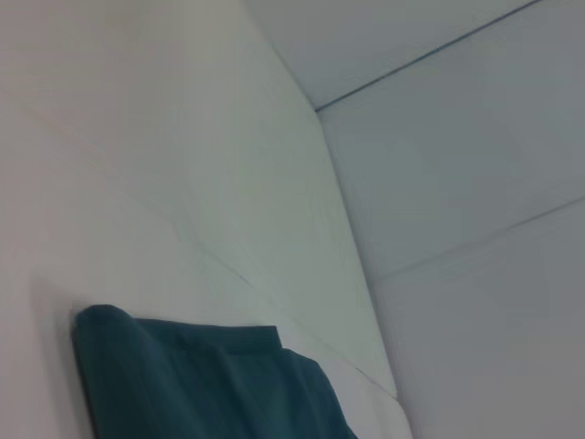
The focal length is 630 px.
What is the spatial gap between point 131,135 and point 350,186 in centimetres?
70.2

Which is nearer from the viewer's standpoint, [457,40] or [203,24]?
[203,24]

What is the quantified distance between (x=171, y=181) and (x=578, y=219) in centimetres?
63.7

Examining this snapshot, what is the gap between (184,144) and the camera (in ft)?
1.81

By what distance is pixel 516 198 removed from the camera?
95.5 centimetres

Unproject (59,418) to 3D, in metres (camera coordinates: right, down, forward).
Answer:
(-0.103, 0.089, 0.285)

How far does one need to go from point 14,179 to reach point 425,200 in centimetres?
79.7

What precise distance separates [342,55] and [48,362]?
92.9 centimetres

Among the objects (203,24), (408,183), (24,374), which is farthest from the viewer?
(408,183)

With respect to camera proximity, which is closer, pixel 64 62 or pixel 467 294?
pixel 64 62

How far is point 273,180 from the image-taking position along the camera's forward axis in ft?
2.49

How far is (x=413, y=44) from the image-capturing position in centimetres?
113.0

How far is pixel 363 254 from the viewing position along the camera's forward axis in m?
1.06

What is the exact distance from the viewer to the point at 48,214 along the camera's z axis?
1.111 feet

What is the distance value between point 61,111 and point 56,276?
121mm

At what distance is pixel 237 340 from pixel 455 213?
2.071 feet

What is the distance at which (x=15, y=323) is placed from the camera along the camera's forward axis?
0.932 ft

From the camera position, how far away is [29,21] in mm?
406

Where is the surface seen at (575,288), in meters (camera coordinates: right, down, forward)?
(0.379, 0.093, 0.855)

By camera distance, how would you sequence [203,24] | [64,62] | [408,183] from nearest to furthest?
1. [64,62]
2. [203,24]
3. [408,183]

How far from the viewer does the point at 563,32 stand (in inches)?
40.86

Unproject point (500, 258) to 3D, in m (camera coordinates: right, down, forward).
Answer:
(0.303, 0.056, 0.928)

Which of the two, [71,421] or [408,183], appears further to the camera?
[408,183]
